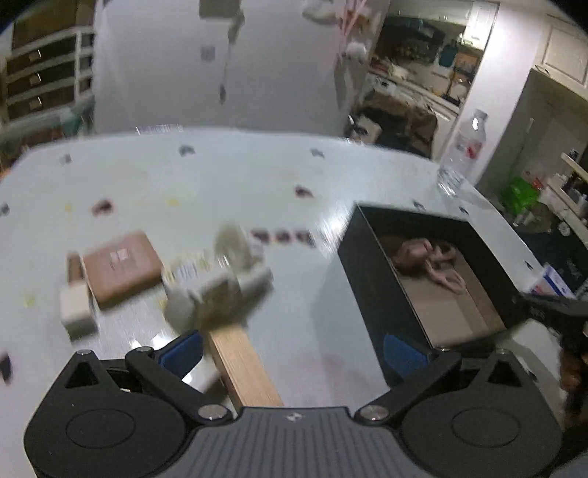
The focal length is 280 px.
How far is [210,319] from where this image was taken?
0.203m

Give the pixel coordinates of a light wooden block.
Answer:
[244, 368]

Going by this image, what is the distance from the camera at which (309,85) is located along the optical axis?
3.155ft

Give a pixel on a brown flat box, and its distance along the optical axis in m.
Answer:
(119,267), 0.224 m

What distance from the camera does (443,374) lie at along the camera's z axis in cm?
7.3

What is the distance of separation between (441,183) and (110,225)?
664 millimetres

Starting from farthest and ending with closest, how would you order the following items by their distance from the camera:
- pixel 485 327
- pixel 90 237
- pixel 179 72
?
pixel 179 72 → pixel 485 327 → pixel 90 237

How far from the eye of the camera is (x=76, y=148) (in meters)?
0.381

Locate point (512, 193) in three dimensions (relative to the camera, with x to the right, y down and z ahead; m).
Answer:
(1.581, -0.539, 1.464)

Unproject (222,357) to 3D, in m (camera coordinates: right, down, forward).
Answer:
(-0.047, 0.059, 0.171)

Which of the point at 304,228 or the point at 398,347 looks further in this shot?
the point at 304,228

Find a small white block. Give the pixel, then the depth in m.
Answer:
[75, 311], 0.175 m

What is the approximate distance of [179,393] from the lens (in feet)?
0.220

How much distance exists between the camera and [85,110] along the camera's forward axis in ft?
2.223

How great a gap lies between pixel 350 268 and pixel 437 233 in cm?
15.4

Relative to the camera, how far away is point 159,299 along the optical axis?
9.03 inches

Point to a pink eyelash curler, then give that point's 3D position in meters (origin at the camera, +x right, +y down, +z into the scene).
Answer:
(430, 257), at (0.178, -0.014, 0.326)

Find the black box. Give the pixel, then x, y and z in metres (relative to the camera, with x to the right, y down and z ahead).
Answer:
(371, 279), at (0.074, 0.011, 0.253)

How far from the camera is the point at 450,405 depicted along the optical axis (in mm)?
57

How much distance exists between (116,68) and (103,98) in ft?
0.452

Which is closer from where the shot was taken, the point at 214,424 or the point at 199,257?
the point at 214,424

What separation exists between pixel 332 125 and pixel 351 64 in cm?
31.0
